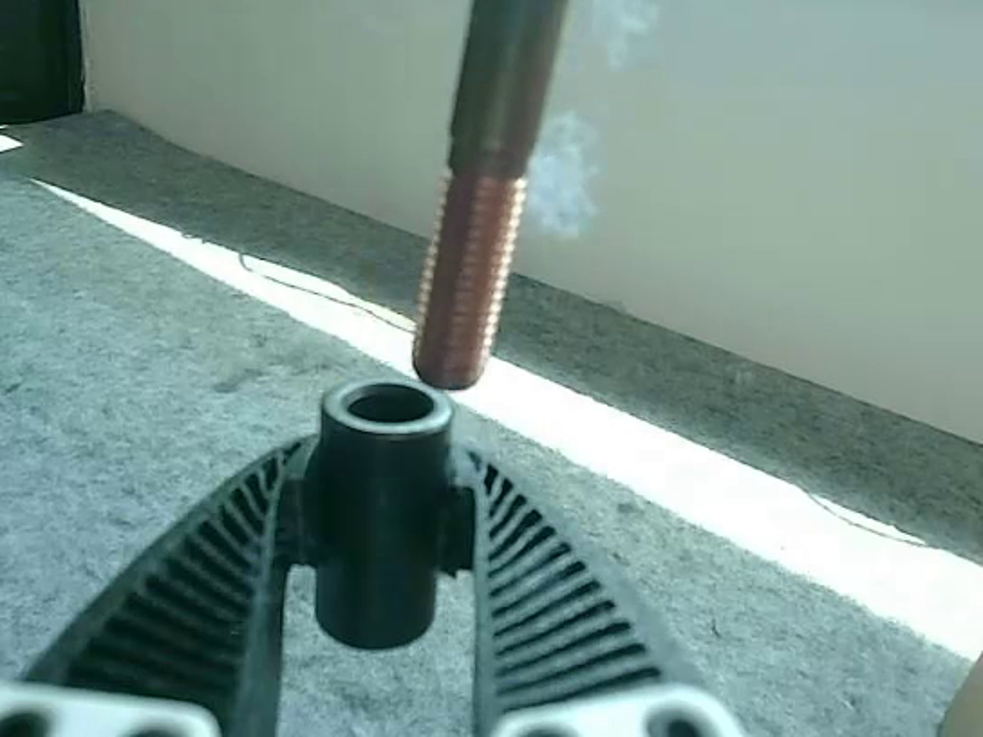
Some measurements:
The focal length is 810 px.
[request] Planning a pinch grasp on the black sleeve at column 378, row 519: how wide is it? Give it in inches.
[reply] The black sleeve at column 378, row 519 is approximately 0.8 inches in width.
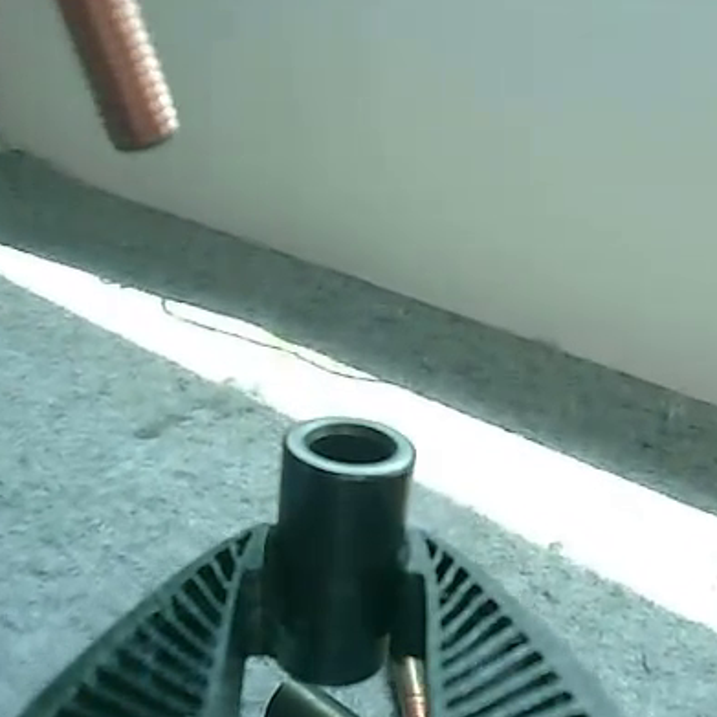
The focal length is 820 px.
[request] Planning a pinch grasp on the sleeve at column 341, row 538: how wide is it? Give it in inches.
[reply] The sleeve at column 341, row 538 is approximately 0.7 inches in width.
